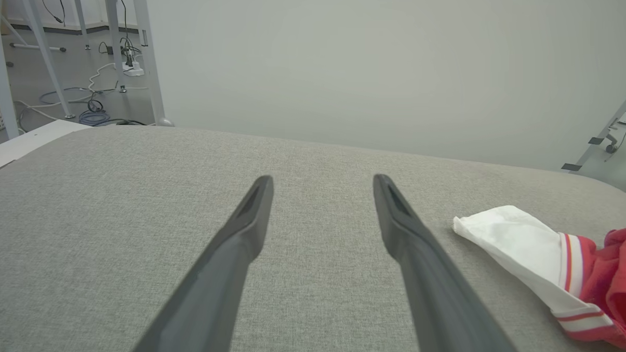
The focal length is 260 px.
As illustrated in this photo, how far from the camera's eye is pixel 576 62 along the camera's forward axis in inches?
21.72

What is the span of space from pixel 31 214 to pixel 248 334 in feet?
0.792

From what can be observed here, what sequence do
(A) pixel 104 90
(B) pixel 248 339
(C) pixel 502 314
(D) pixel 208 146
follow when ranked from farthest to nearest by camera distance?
(A) pixel 104 90 > (D) pixel 208 146 > (C) pixel 502 314 > (B) pixel 248 339

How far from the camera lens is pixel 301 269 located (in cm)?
22.1

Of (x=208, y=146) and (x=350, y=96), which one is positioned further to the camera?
(x=350, y=96)

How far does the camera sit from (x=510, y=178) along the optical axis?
1.416 ft

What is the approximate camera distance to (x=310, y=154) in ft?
1.265

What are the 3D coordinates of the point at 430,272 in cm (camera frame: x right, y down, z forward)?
(3.0, 2.5, 6.6)

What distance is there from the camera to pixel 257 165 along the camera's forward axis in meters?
0.336

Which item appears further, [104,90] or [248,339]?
[104,90]

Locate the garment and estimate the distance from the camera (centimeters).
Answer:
(577, 279), 23.2 centimeters

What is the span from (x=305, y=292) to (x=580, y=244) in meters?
0.293

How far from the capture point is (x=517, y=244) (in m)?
0.260

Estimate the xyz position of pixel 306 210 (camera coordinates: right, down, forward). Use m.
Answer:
(-0.007, 0.037, 0.279)

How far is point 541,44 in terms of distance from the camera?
1.743 feet

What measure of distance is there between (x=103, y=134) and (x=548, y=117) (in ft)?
3.183

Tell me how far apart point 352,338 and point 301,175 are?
192mm

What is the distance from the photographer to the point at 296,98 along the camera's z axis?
2.026ft
